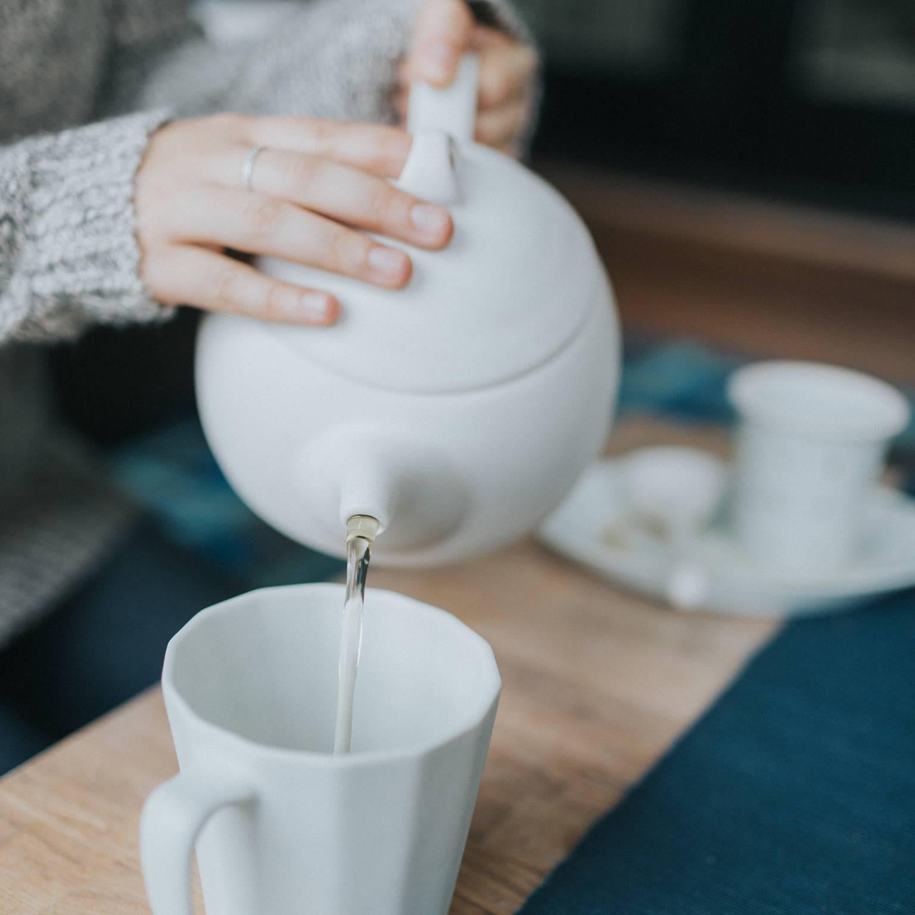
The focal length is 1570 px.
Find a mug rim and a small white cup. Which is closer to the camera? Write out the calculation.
Mug rim: pixel (315, 755), depth ≈ 42.9 cm
Small white cup: pixel (809, 460), depth ≈ 68.1 cm
Compare the depths: 42.9 < 68.1
Closer to the camera: mug rim
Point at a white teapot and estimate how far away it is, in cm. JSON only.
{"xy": [428, 367], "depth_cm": 51.0}
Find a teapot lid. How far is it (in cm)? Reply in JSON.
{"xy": [461, 283], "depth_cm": 51.4}
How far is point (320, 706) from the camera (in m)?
0.50
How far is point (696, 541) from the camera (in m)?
0.72
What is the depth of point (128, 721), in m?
0.57
